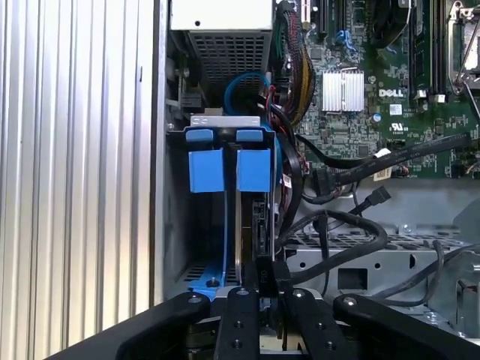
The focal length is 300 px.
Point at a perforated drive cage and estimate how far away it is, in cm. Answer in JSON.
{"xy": [229, 54], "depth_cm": 20.9}
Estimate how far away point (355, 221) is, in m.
0.30
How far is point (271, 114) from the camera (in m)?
0.24
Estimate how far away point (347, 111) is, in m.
0.32
